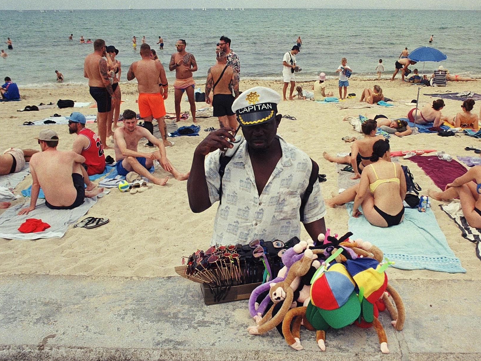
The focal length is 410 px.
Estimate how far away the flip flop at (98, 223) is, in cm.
536.3
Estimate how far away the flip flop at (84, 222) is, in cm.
535.9
